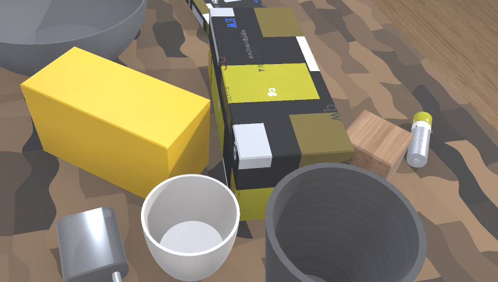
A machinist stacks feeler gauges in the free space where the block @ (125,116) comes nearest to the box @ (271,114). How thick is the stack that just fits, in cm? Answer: 1.0
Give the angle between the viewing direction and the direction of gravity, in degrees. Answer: 44
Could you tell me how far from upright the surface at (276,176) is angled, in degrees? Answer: 0
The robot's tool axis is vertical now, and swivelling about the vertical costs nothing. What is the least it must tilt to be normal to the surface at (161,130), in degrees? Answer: 0
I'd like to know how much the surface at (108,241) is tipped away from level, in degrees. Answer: 4
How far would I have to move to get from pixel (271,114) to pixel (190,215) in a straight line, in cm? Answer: 8.0
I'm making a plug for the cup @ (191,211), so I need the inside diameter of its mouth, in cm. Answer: 4.9
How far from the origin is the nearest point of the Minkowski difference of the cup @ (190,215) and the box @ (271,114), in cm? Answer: 0.6
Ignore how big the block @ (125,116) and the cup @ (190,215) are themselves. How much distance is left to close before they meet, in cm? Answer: 0.5
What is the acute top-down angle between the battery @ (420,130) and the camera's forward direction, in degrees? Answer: 16
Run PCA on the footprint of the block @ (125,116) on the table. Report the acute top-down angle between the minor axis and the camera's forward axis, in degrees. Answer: 26
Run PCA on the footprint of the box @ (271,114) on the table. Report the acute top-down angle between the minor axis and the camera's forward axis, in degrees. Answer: 81
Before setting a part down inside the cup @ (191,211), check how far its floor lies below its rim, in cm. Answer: 3.7
